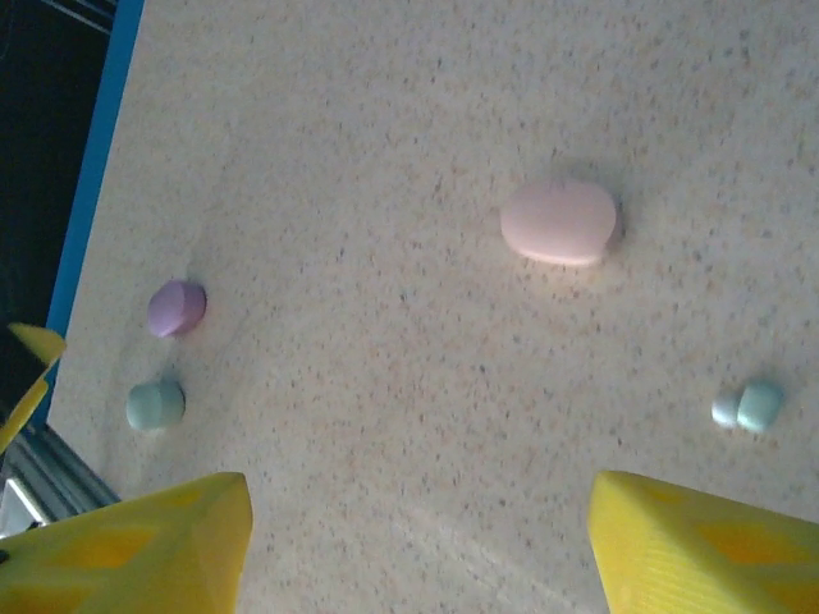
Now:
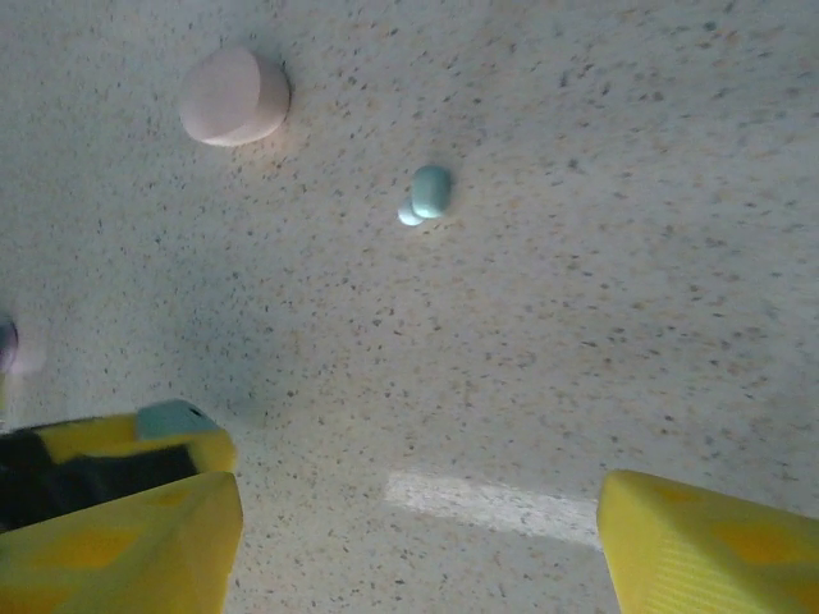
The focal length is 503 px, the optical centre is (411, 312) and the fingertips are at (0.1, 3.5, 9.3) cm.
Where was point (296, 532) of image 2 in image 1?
out of view
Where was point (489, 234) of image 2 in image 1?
[805, 467]
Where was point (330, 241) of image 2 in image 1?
[610, 388]
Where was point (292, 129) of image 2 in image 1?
[606, 269]
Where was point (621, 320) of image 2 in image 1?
out of view
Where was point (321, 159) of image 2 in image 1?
[630, 310]
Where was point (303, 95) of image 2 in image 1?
[633, 244]
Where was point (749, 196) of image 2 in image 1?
out of view
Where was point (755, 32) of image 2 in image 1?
out of view
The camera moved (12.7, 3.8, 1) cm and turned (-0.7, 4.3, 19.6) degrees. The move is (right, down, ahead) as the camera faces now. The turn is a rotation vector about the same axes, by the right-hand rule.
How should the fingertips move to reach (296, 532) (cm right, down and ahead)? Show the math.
Match in image 1: out of view, so can't triangulate
Depth by eye ≈ 28.0 cm
Right of the camera ≈ -6.5 cm
Down from the camera ≈ 12.4 cm
From the fingertips = (right, down, depth) − fingertips = (-6.5, 12.4, 28.0) − (0.1, 3.5, 9.3) = (-6.6, 8.9, 18.7) cm
Would the fingertips close on that exact spot? no
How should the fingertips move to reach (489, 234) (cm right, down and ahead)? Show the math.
Match in image 1: (805, 467)
Lens distortion: small
Corrected for the turn = (805, 467) rotated by (0.7, -4.3, -19.6) degrees = (773, 325)
Parallax in x = 773 − 489 = 284 px
Pixels from centre = 773 − 411 = 362 px
Depth = (focal length × move right − pixels from centre × move ahead) / parallax = (503 × 12.7 − 362 × 1) / 284 = (6388.1 − 362) / 284 = 6026.1 / 284 = 21.2 cm
Right of the camera = (x − centre x) × depth / focal length = (489 − 411) × 21.2 / 503 = 3.3 cm
Down from the camera = (y − centre y) × depth / focal length = (234 − 312) × 21.2 / 503 = -3.3 cm
From the fingertips = (right, down, depth) − fingertips = (3.3, -3.3, 21.2) − (0.1, 3.5, 9.3) = (3.2, -6.8, 11.9) cm
Would the fingertips close on that exact spot? no
